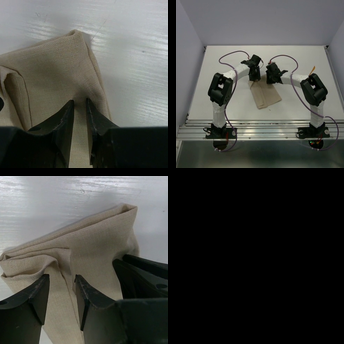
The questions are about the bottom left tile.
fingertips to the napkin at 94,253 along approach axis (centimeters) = 3.6
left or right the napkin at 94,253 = right
